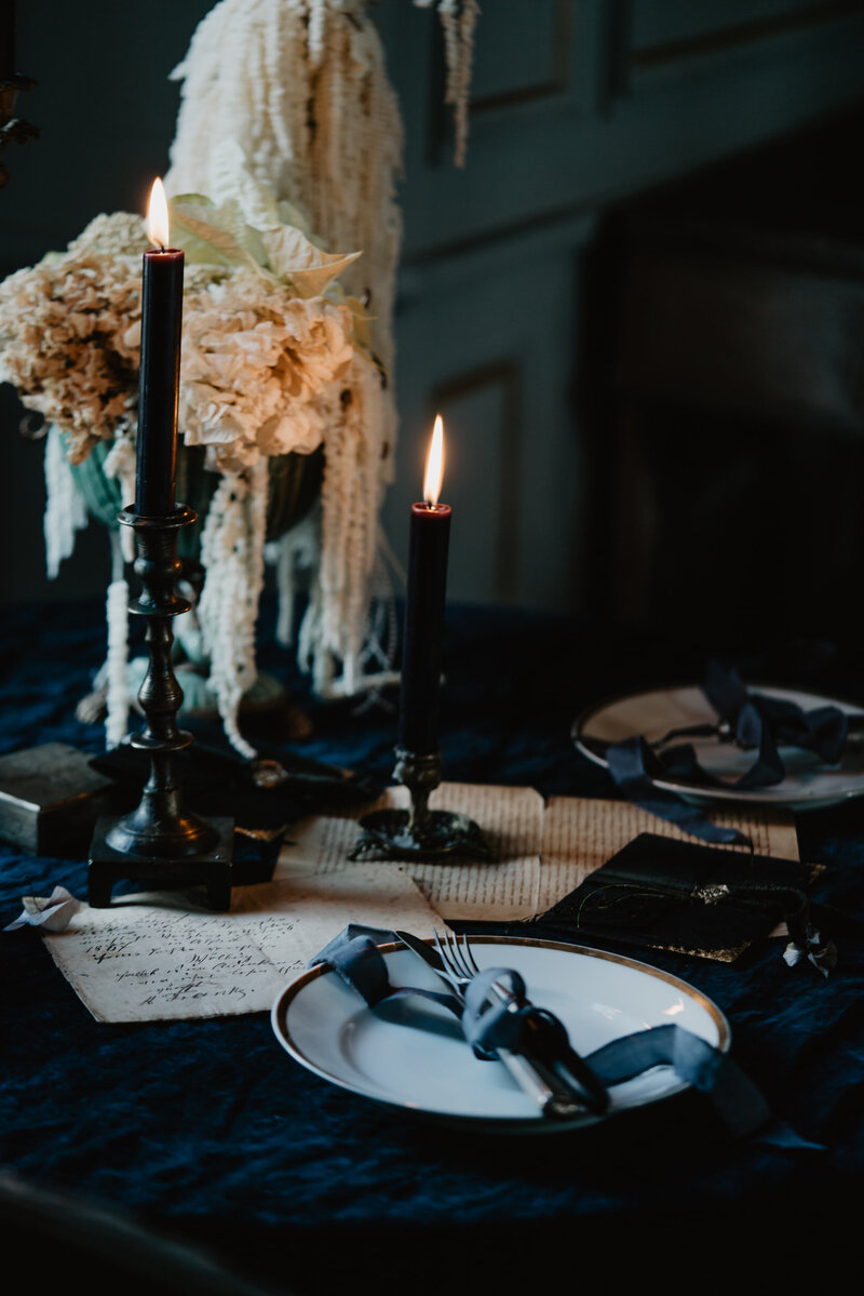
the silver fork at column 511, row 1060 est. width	0.03 m.
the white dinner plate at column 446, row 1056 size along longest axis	0.26 m.
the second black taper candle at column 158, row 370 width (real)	0.02 m.
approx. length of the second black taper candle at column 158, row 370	0.21 m.
